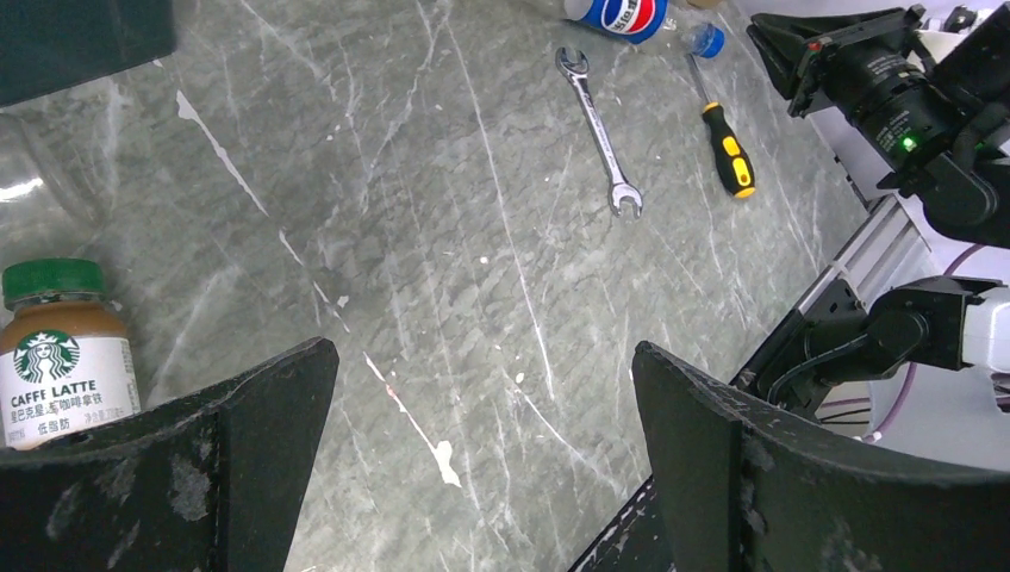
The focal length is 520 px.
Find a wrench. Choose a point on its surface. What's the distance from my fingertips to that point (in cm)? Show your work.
Where the fingertips would meet: at (482, 349), depth ≈ 14.9 cm
Wrench: at (625, 193), depth ≈ 47.4 cm
Ahead = object depth - fingertip depth = 47.4 - 14.9 = 32.5 cm
Right of the fingertips ≈ 11.9 cm
Down from the fingertips ≈ -10.6 cm
Total distance = sqrt(ahead^2 + right^2 + down^2) = sqrt(32.5^2 + 11.9^2 + (-10.6)^2) = 36.2 cm
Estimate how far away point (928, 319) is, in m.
0.41
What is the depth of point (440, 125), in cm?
41.5
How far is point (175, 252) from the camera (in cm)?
31.8
